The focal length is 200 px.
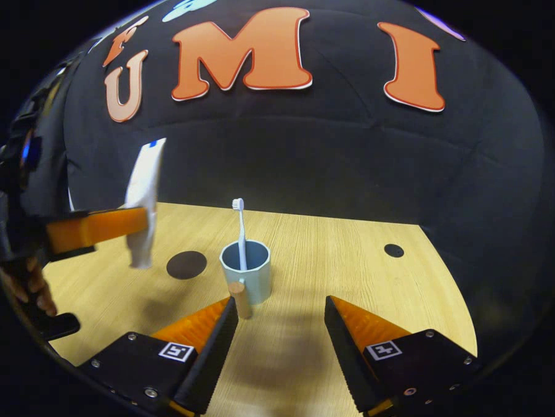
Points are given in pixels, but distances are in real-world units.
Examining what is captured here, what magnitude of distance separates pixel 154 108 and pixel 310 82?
439mm

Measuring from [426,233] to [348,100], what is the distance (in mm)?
484

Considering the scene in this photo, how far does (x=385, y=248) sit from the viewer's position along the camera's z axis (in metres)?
0.41

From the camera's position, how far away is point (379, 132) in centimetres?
36.8

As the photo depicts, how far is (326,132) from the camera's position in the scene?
40.2cm

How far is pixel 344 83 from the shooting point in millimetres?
317

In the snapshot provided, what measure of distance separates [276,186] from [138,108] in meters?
0.53

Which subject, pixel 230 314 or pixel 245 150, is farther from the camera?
pixel 245 150

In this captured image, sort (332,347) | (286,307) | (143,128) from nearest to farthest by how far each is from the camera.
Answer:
1. (332,347)
2. (286,307)
3. (143,128)

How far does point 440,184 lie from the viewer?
0.39 metres

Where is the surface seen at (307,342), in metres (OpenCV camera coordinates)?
(0.043, 0.211, 0.215)

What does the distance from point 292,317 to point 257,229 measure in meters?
0.29

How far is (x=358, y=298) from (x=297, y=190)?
336 mm

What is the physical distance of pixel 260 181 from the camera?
1.720 ft

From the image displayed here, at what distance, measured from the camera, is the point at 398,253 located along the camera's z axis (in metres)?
0.39

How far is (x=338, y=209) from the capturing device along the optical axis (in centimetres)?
52.7

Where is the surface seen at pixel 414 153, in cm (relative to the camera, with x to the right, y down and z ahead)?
(32.0, -15.2, 36.9)

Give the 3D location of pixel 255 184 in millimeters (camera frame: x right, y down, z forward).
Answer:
(-60, -74, 535)

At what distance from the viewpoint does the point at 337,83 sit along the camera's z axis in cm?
32.1

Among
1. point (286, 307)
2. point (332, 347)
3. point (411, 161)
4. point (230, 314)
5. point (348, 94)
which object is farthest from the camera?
point (411, 161)

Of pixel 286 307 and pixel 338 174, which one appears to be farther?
pixel 338 174

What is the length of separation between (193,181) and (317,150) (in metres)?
0.38
